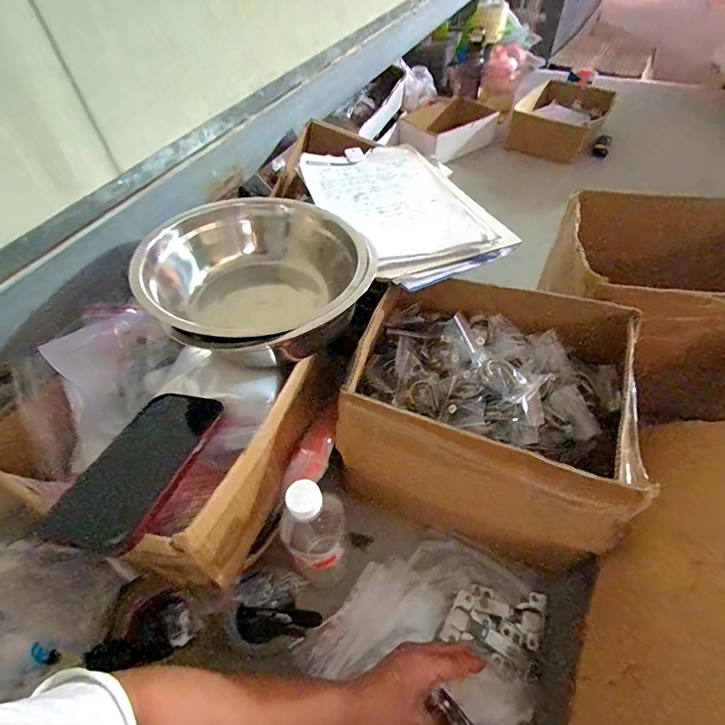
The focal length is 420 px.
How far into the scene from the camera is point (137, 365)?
0.503 m

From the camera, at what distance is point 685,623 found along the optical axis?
0.364 m

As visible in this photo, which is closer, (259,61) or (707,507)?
(707,507)

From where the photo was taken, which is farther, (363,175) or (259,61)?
(259,61)

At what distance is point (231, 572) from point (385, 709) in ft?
0.617

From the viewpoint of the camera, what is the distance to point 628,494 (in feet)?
1.199

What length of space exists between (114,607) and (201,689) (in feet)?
0.583

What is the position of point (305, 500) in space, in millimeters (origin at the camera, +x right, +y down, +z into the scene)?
(-52, 124, 375)

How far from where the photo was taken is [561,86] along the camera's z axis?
1238 millimetres

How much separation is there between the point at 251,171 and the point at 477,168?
946 mm

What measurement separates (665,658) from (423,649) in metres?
0.210

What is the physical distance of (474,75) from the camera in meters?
1.256

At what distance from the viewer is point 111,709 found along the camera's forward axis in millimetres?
293

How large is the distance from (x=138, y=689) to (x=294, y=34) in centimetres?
98.8

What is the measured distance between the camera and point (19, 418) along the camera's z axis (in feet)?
1.509

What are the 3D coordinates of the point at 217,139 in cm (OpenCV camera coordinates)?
(-20.4, -31.4, 58.7)

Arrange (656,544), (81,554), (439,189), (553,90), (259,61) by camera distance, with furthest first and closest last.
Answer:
(553,90) → (259,61) → (439,189) → (81,554) → (656,544)

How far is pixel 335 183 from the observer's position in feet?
2.111

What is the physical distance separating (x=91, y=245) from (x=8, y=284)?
0.098 meters

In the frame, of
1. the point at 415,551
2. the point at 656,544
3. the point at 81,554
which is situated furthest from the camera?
the point at 415,551

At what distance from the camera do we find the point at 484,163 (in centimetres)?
136.1

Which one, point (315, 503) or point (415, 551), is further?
point (415, 551)

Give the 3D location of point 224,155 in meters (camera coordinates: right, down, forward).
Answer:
(-0.203, -0.304, 0.613)
